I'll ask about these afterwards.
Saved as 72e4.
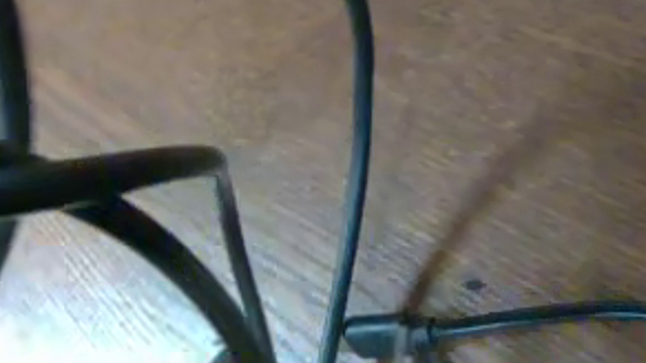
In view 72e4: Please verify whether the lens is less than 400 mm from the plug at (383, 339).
Yes.
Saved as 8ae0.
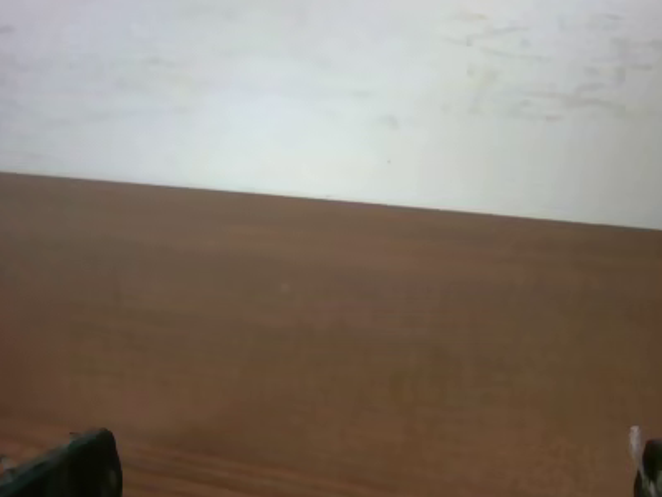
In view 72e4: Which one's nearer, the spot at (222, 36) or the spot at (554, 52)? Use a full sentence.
Of the two, the spot at (222, 36) and the spot at (554, 52), the one nearest the camera is the spot at (554, 52).
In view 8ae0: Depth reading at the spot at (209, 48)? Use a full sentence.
Looking through the camera, the spot at (209, 48) is about 606 mm away.
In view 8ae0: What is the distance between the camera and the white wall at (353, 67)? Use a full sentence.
The scene depth at the white wall at (353, 67) is 577 mm.
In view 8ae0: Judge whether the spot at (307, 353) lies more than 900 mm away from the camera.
No.
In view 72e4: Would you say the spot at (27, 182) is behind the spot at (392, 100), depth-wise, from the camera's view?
No.
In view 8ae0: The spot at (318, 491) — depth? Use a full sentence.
Measured from the camera, the spot at (318, 491) is 288 mm away.
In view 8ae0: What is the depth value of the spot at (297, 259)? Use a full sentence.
Along the camera's viewing axis, the spot at (297, 259) is 523 mm out.
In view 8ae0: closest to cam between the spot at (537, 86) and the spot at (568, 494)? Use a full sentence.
Of the spot at (537, 86) and the spot at (568, 494), the shallower in depth is the spot at (568, 494).
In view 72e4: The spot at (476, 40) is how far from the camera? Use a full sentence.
Looking through the camera, the spot at (476, 40) is about 172 mm away.
